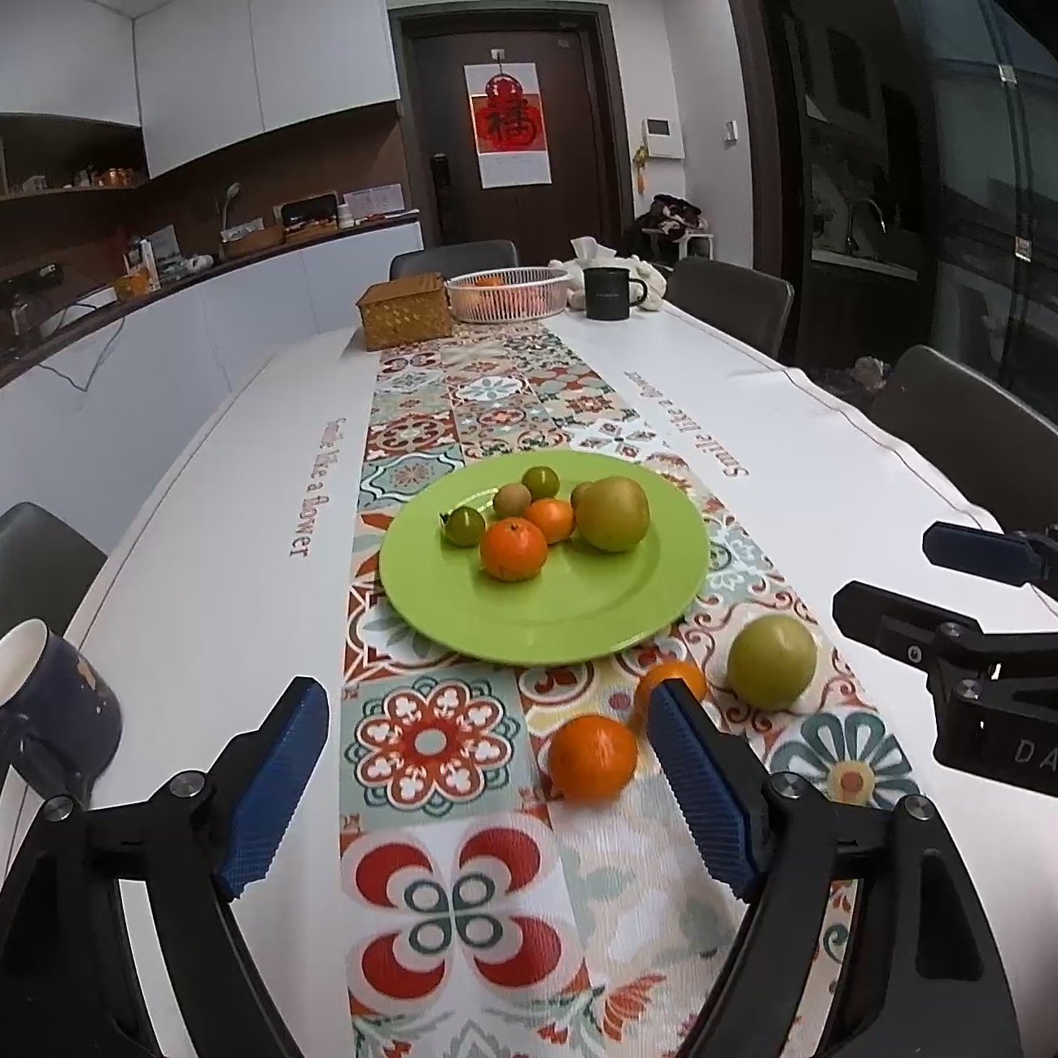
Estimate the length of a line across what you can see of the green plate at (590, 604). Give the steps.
Actual size: about 21.0 cm
Edge pixels: (380, 574), (706, 541)
Apparent size = sqrt((706 - 380)^2 + (574 - 541)^2) = 328 px
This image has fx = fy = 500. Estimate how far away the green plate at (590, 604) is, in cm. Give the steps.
Depth = focal length * actual size / apparent size = 500 * 21.0 / 328 = 32.0 cm
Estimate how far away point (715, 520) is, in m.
0.348
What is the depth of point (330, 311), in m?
1.699
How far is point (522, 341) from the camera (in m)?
0.755
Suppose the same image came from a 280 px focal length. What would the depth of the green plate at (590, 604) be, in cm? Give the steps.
Depth = focal length * actual size / apparent size = 280 * 21.0 / 328 = 17.9 cm
